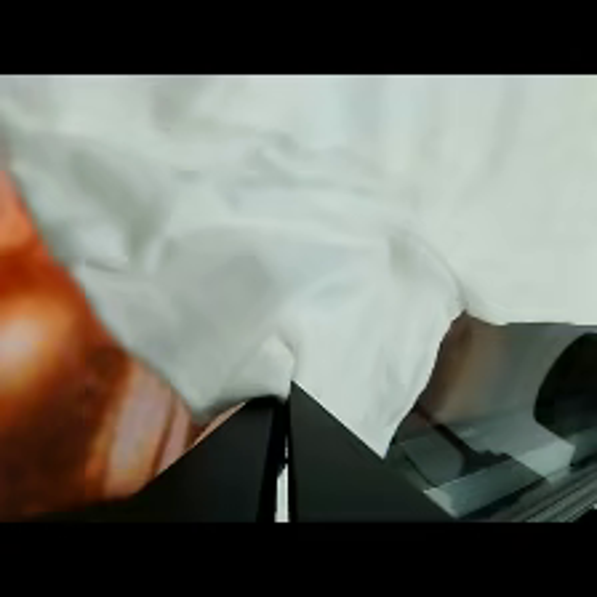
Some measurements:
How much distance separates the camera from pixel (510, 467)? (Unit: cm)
It's about 49.3 centimetres away.
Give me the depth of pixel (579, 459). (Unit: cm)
I'd estimate 63.1 centimetres.
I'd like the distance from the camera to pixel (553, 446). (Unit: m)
About 0.548 metres.
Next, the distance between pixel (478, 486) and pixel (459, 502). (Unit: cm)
Best guess: 2.2 centimetres.
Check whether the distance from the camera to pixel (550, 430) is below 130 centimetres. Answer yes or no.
yes
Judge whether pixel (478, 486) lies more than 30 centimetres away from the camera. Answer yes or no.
yes
